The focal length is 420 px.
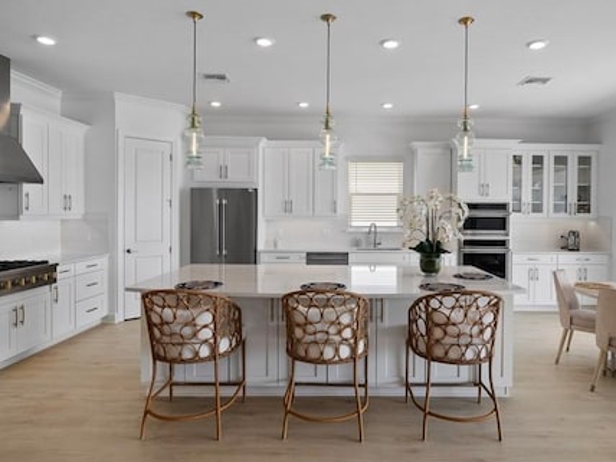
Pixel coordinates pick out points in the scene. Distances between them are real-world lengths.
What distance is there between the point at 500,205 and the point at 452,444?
13.1 feet

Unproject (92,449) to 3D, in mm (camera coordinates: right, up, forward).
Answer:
(-1261, -1293, 2701)

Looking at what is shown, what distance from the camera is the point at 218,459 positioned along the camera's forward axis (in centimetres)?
254

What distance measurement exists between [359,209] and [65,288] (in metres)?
3.77

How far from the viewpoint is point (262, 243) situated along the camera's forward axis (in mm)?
6246

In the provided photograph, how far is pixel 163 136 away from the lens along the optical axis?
5755 millimetres

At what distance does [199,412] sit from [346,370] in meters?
1.07

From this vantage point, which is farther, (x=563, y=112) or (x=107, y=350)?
(x=563, y=112)

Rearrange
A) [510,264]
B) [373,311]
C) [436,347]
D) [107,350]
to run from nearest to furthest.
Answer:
1. [436,347]
2. [373,311]
3. [107,350]
4. [510,264]

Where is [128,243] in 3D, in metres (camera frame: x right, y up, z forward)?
(-2.20, -0.15, 5.50)

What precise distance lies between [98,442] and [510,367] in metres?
2.81

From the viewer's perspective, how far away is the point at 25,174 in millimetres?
4271

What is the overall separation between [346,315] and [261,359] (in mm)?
938

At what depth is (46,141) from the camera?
479cm

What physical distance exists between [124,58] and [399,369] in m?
3.62

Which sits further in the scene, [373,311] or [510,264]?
[510,264]

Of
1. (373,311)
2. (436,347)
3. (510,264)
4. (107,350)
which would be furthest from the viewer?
(510,264)

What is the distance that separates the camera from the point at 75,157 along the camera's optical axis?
526 cm

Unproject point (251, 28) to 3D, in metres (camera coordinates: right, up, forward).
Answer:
(-0.42, 1.54, 3.21)

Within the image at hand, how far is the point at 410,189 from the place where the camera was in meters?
6.18

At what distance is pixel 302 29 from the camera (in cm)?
319

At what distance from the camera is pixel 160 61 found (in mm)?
4036
